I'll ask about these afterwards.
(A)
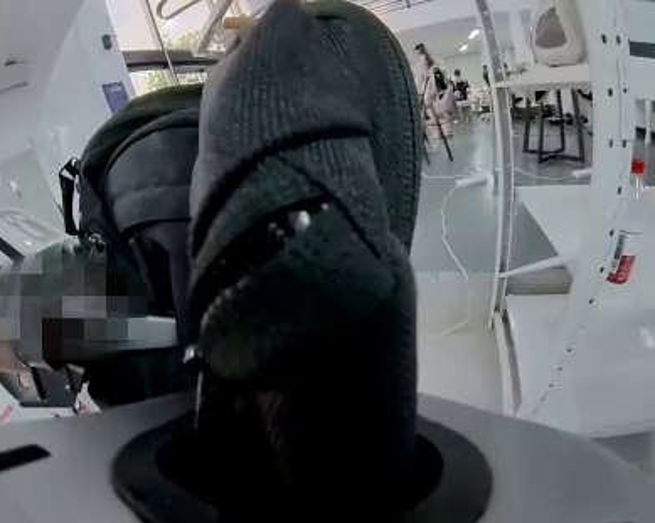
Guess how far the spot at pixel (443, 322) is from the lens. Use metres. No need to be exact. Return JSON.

{"answer_m": 1.2}

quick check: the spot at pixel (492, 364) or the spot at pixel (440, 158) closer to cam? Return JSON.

{"answer": "spot at pixel (492, 364)"}

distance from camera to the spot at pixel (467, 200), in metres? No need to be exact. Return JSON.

{"answer_m": 1.7}

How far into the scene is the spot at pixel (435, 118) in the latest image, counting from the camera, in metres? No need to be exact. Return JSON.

{"answer_m": 2.7}

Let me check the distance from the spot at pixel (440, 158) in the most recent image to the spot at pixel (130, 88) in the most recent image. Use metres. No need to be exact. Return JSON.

{"answer_m": 4.2}

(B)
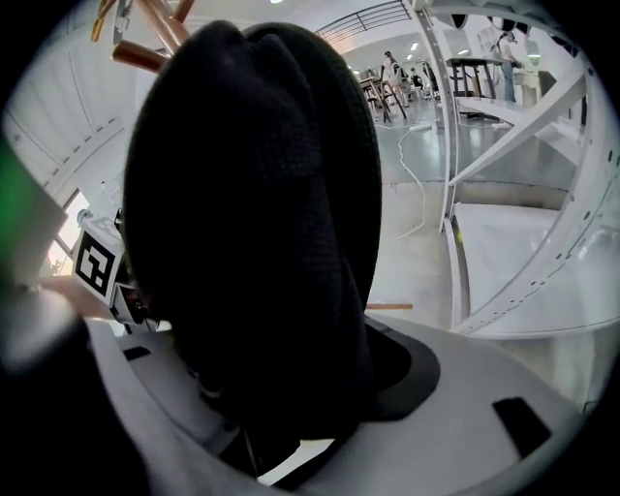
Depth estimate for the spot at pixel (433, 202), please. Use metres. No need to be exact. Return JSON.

{"answer_m": 0.6}

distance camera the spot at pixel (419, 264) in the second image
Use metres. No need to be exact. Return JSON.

{"answer_m": 0.6}

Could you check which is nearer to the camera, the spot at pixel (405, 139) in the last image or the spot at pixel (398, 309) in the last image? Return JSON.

{"answer": "spot at pixel (398, 309) in the last image"}

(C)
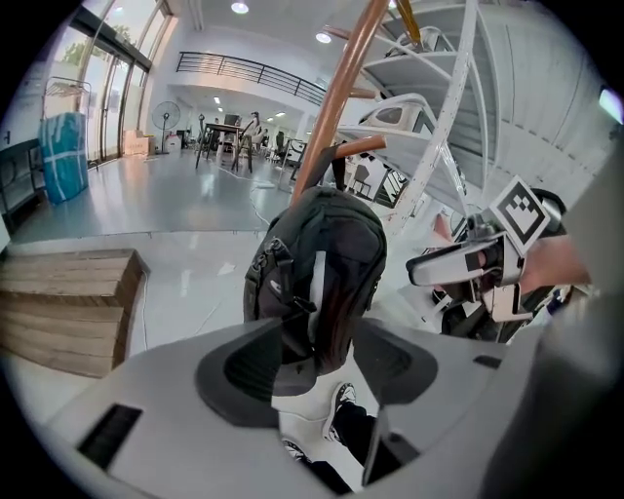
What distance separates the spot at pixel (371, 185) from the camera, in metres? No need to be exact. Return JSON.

{"answer_m": 4.1}

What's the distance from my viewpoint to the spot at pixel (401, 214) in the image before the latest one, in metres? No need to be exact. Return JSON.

{"answer_m": 0.8}

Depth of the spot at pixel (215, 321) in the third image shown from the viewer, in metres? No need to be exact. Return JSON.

{"answer_m": 0.7}

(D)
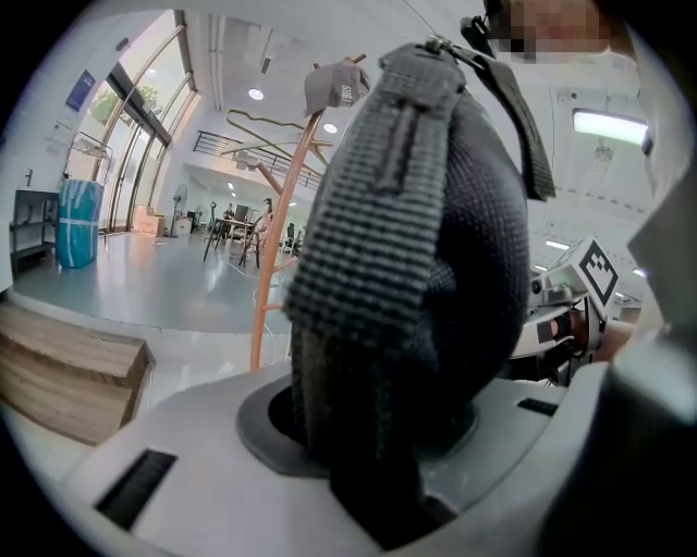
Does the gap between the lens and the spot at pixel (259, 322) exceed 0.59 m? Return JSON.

{"answer": false}

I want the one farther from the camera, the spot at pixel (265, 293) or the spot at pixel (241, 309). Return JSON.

{"answer": "spot at pixel (241, 309)"}

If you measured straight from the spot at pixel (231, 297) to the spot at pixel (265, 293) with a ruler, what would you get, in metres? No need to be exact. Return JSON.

{"answer_m": 1.5}

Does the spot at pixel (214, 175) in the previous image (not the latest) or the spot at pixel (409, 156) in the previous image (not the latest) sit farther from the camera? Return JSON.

{"answer": "spot at pixel (214, 175) in the previous image (not the latest)"}

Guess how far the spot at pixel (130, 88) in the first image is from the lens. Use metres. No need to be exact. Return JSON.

{"answer_m": 2.4}

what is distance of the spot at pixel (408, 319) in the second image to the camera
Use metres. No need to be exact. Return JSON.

{"answer_m": 0.5}

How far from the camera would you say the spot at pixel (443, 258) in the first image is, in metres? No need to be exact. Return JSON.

{"answer_m": 1.2}

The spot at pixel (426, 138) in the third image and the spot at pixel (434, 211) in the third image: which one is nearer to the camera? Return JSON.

{"answer": "spot at pixel (426, 138) in the third image"}

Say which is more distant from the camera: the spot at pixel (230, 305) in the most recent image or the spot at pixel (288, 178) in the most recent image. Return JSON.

{"answer": "spot at pixel (230, 305) in the most recent image"}

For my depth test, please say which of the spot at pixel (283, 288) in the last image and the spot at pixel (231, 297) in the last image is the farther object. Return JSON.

{"answer": "spot at pixel (283, 288) in the last image"}

